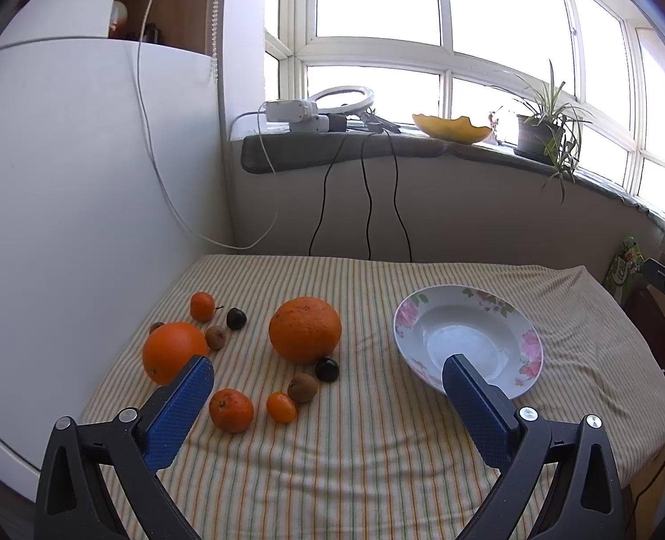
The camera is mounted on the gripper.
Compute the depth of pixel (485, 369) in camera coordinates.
24.6 cm
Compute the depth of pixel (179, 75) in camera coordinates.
31.7 cm
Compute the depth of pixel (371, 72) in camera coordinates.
102.9 cm
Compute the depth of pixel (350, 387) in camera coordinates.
24.6 cm
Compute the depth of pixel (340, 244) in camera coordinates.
59.2 cm
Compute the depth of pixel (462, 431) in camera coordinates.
19.2 cm
